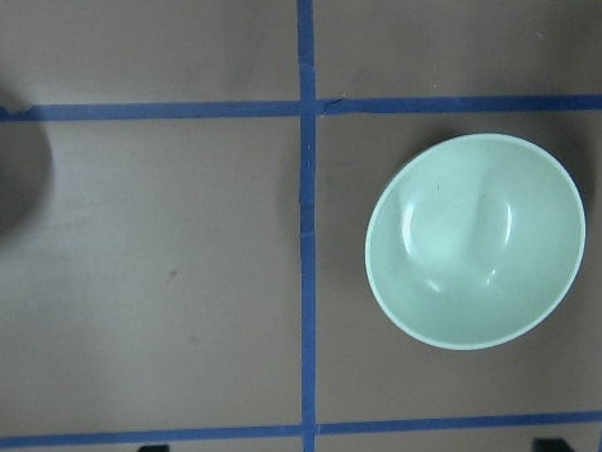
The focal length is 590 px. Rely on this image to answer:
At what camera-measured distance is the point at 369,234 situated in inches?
14.18

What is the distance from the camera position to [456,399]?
450 mm

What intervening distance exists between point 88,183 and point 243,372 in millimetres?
172

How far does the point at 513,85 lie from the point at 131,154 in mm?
252

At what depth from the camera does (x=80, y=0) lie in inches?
14.18

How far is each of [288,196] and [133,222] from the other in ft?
0.347

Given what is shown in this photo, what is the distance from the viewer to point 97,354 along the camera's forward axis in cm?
42.4

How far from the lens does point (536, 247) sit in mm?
389

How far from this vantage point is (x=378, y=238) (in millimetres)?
382

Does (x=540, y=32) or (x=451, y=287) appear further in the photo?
(x=451, y=287)

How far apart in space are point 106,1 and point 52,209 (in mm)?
137

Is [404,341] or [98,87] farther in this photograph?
[404,341]

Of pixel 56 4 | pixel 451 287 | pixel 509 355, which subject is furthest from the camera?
pixel 509 355

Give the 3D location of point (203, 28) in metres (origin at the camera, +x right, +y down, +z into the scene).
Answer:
(-0.060, -0.121, 0.368)

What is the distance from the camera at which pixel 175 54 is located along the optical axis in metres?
0.371

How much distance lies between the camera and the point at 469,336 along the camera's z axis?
381mm

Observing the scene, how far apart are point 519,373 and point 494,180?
0.157 metres

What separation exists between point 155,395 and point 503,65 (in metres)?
0.334

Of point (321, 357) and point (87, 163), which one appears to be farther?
point (321, 357)

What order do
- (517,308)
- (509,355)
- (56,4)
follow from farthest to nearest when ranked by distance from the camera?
(509,355) > (517,308) > (56,4)

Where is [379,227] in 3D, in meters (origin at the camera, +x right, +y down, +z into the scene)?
(0.051, 0.001, 0.383)

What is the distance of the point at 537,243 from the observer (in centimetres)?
38.8

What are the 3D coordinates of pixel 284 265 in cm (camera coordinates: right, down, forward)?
(-1.2, 2.8, 41.3)
